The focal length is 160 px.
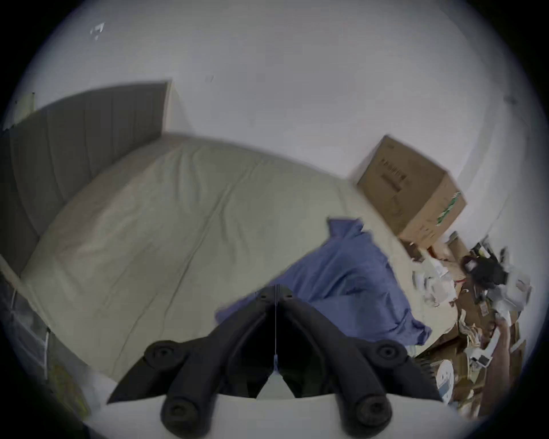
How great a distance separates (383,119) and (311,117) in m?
0.56

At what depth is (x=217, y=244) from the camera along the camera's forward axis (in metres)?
0.37

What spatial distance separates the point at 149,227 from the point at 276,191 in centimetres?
46.7

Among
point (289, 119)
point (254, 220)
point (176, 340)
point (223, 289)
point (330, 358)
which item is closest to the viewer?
point (330, 358)

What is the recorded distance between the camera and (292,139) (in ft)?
3.21

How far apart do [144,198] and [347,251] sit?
648mm

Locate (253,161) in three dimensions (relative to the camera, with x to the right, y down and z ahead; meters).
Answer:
(-0.110, -0.306, 0.811)

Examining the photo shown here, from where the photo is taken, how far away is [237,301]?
0.28 meters

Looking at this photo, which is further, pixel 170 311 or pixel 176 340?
pixel 170 311

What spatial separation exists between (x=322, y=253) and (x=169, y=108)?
3.951 ft

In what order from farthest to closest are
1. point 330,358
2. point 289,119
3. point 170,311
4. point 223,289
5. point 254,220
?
point 289,119 > point 254,220 > point 223,289 > point 170,311 > point 330,358

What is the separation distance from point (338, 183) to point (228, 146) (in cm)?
75.2

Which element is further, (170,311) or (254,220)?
(254,220)

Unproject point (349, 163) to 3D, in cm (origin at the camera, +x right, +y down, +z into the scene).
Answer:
(57.0, -43.0, 110.7)

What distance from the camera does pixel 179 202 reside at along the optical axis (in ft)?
1.38

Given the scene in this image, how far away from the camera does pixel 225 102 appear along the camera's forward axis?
0.79 metres

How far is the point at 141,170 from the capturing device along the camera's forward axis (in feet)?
1.53

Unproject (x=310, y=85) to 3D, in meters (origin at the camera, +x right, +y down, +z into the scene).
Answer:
(0.217, -0.810, 0.745)

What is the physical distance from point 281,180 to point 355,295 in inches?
22.28

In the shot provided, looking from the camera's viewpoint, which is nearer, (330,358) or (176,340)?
(330,358)

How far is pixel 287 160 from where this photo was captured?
40.44 inches

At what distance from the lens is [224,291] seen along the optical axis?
29.0 centimetres

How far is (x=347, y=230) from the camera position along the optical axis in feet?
1.88
